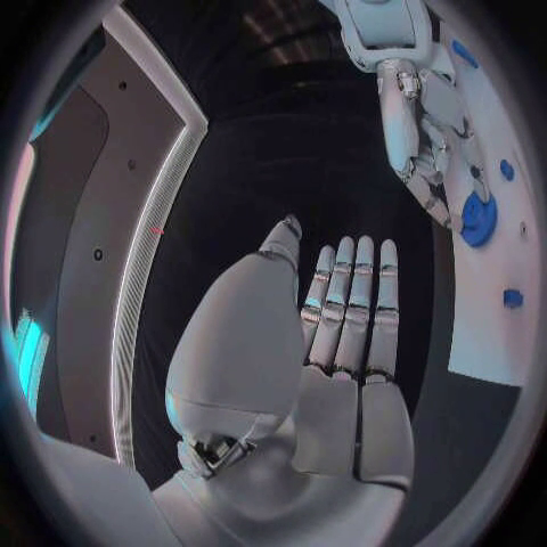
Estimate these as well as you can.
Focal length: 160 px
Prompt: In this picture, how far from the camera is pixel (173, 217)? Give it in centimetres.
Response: ~106.5 cm.

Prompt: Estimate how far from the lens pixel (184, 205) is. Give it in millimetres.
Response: ~1055 mm.

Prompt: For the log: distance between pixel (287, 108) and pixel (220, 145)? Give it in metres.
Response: ~0.639 m.

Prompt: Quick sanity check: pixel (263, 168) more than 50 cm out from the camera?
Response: Yes.

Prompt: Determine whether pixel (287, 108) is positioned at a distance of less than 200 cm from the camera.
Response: Yes.

